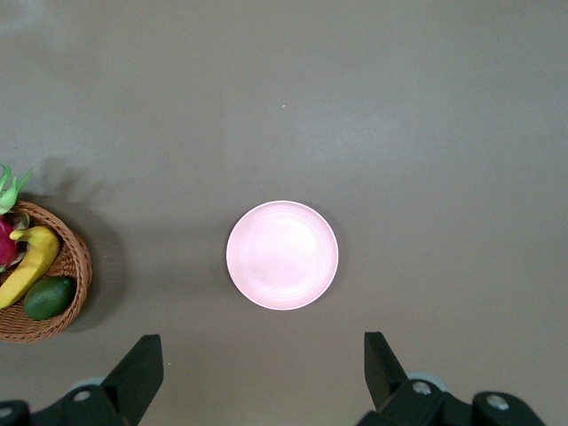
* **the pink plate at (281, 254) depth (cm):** 61.5
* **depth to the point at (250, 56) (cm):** 58.9
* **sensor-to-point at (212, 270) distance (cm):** 62.7
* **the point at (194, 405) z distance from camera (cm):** 65.3
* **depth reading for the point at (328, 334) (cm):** 63.6
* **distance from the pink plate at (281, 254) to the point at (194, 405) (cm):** 34.1
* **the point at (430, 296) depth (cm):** 62.7
